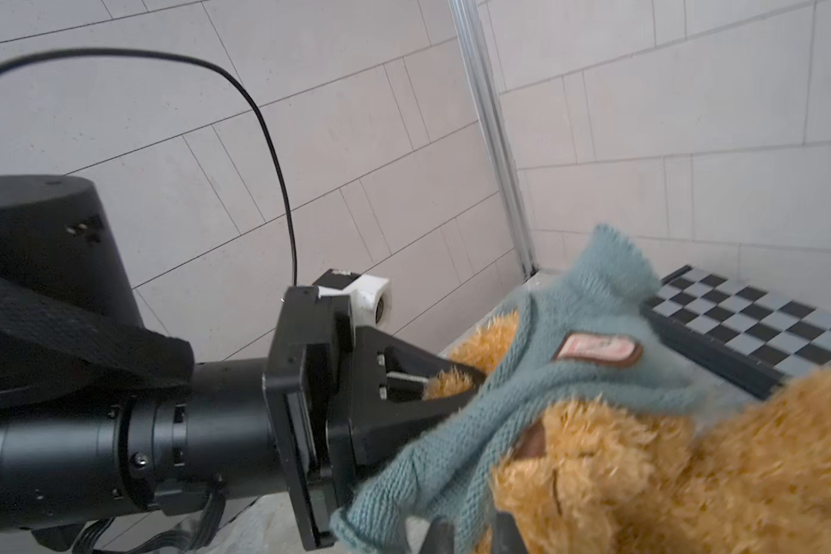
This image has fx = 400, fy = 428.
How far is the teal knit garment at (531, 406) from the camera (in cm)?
15.7
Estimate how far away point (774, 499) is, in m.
0.14
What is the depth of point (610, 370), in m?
0.15
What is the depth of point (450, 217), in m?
0.77
